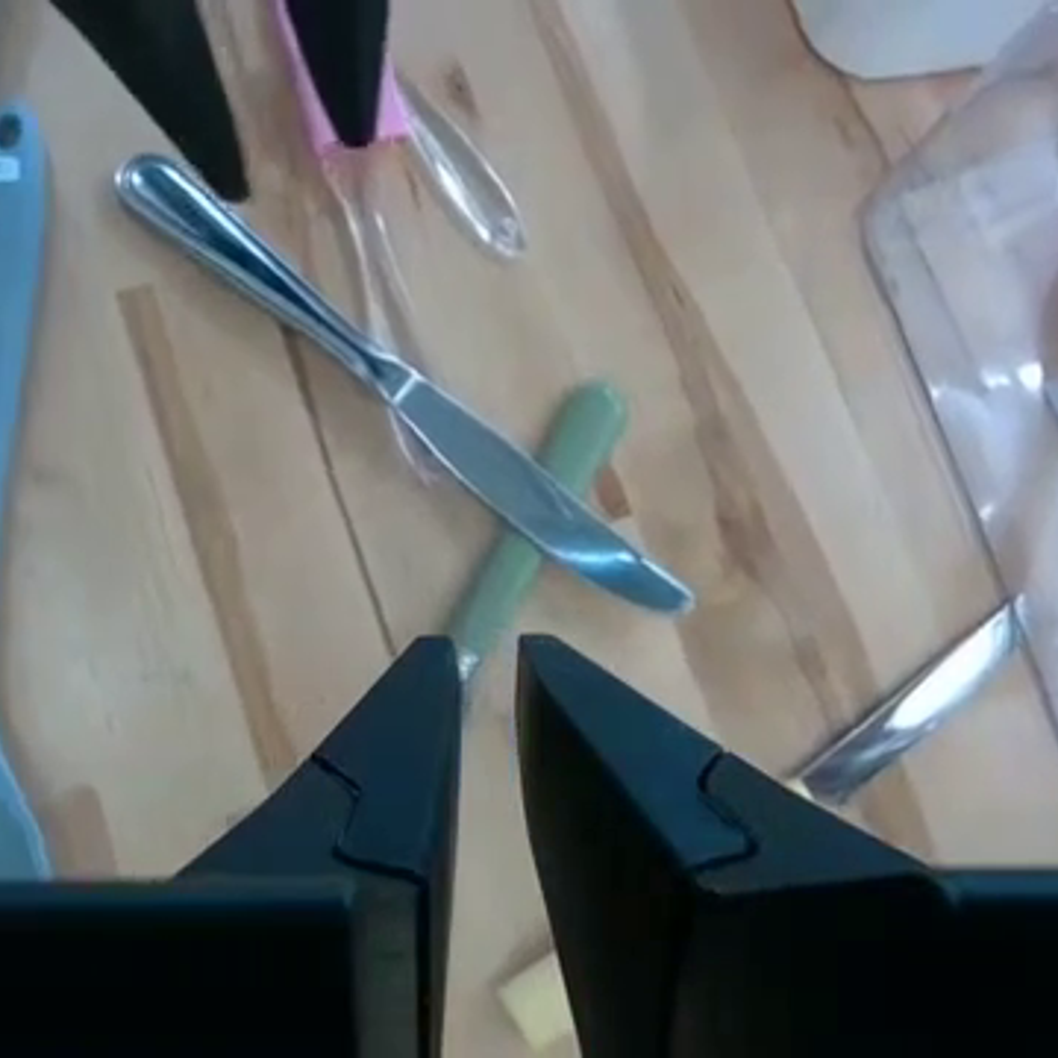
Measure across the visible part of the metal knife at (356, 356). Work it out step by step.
Real size ≈ 21.2 cm
Opposite edges: (127, 166), (663, 610)
Size in pixels = √((663 - 127)² + (610 - 166)²) = 696 px
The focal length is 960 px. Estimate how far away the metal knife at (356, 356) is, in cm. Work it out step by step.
Distance = focal length × real size / size in pixels = 960 × 21.2 / 696 = 29.2 cm
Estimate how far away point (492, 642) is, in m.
0.28
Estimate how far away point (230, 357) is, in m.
0.29
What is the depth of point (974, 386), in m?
0.33
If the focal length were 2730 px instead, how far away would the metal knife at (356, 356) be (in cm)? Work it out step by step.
Distance = focal length × real size / size in pixels = 2730 × 21.2 / 696 = 83.2 cm
